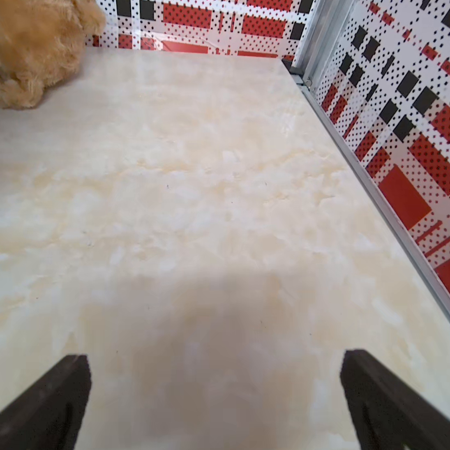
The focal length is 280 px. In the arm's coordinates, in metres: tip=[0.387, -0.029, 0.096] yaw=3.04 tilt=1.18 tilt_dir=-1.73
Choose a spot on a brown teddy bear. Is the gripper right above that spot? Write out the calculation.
Brown teddy bear: at (14, 24)
Where the gripper would land: (191, 414)
Offset right in the picture ~ -0.181 m
Offset up in the picture ~ 0.253 m
Picture right, in the arm's axes = (cos(yaw), sin(yaw)) = (cos(3.04), sin(3.04)) = (-0.995, 0.101)
Picture up, in the arm's axes = (-sin(yaw), cos(yaw)) = (-0.101, -0.995)
Move = offset right * picture right + offset up * picture up = -0.181 * (-0.995, 0.101) + 0.253 * (-0.101, -0.995) = (0.155, -0.270) m
Target = tip + move = (0.387, -0.029) + (0.155, -0.270) = (0.542, -0.299) m
Length of the move = sqrt(0.155**2 + (-0.270)**2) = 0.311 m
Lined up (within 0.02 m)? 0.311 >= 0.02, so no
